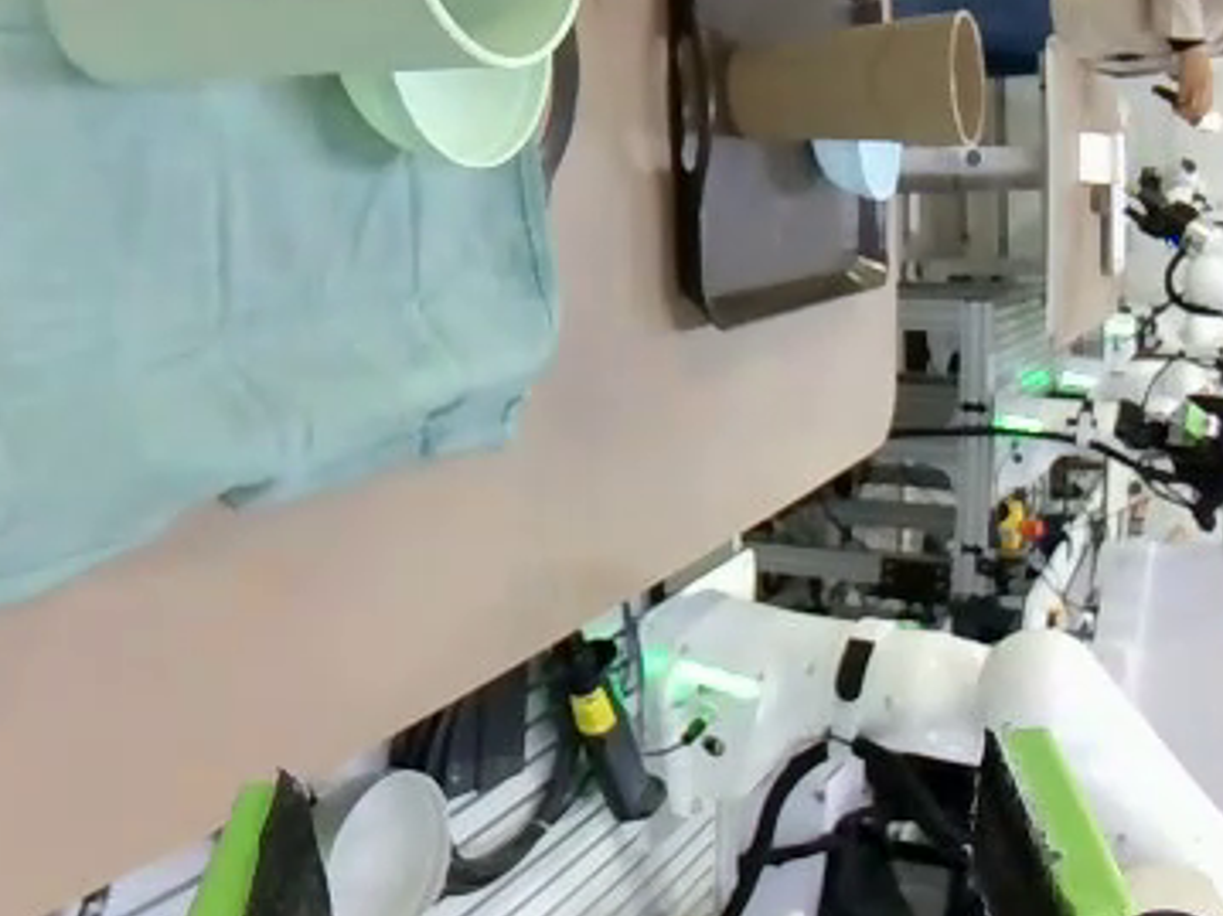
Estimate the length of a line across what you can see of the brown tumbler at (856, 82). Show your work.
Physical size ≈ 7.0 cm
Edges: (856, 28), (856, 137)
Apparent size = 137 − 28 = 109 px
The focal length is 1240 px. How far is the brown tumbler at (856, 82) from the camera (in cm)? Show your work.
Depth = focal length × physical size ÷ apparent size = 1240 × 7.0 ÷ 109 = 79.6 cm
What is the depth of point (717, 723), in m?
1.074
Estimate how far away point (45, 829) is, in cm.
38.4
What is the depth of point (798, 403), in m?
0.966
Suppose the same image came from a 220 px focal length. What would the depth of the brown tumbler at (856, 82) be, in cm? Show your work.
Depth = focal length × physical size ÷ apparent size = 220 × 7.0 ÷ 109 = 14.1 cm
